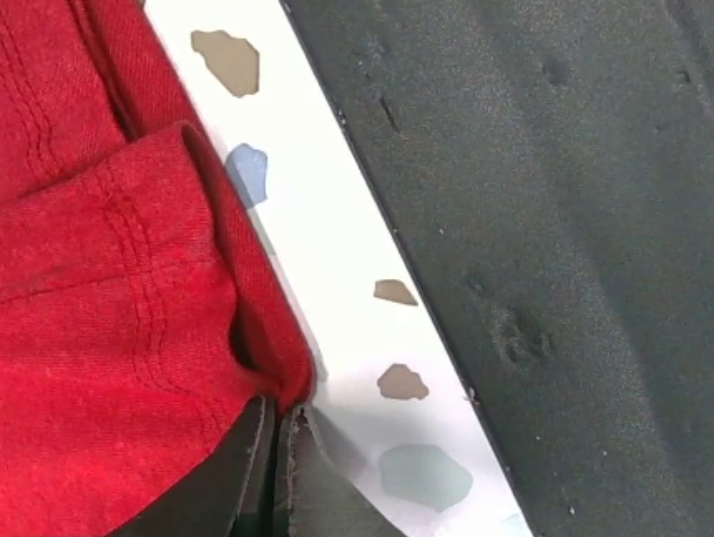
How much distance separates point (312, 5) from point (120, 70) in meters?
0.05

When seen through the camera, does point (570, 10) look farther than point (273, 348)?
No

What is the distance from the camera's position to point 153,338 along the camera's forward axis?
148 millimetres

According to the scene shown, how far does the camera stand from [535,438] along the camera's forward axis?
0.454ft

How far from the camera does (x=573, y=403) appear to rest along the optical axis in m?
0.14

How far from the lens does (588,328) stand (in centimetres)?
13.2

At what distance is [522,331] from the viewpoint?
136mm

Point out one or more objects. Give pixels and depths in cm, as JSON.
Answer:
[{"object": "black strip", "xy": [605, 153], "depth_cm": 12.7}]

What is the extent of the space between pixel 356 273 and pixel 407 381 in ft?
0.09

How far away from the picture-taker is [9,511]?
169 millimetres

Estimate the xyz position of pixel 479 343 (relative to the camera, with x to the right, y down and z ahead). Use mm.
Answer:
(26, 16, 139)

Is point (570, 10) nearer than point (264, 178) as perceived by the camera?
Yes

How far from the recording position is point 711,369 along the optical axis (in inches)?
5.01

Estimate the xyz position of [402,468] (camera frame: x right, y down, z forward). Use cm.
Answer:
(1.0, 4.6, 14.7)

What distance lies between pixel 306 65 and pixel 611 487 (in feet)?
0.36

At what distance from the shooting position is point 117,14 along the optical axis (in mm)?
146

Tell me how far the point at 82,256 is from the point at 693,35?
5.22 inches
